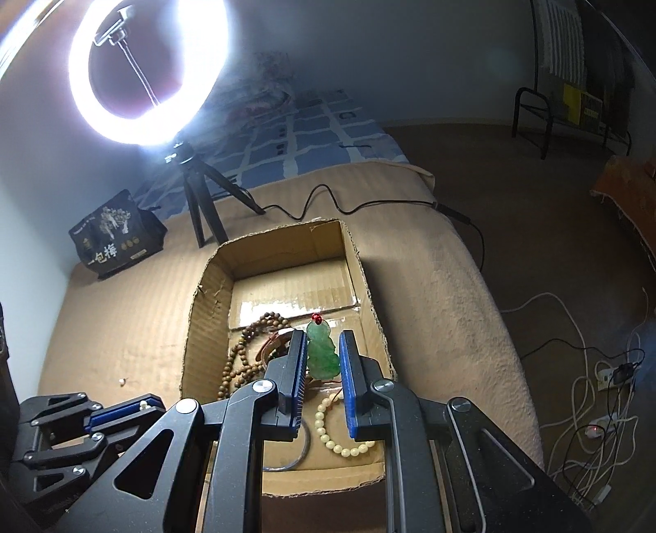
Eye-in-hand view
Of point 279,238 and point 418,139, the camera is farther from point 418,139.
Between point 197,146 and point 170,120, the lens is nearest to point 170,120.
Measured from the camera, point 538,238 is 660 mm away.
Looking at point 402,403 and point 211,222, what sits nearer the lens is point 402,403.
